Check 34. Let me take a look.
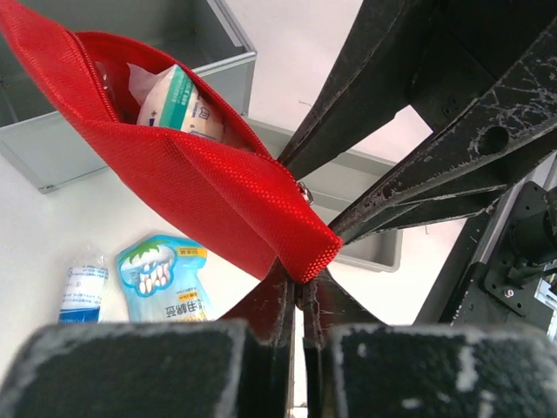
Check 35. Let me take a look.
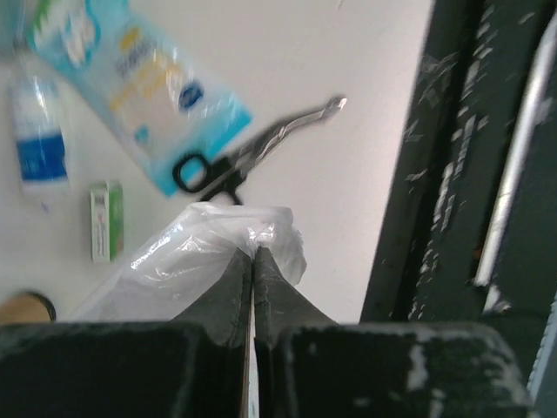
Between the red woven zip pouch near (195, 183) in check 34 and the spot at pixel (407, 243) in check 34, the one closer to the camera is the red woven zip pouch near (195, 183) in check 34.
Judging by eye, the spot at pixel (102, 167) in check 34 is 43 cm from the camera.
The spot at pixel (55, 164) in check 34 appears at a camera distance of 39 cm.
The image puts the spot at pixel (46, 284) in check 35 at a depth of 31 cm.
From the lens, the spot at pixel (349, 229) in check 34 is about 14 cm away.
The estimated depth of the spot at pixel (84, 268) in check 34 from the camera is 37 cm.
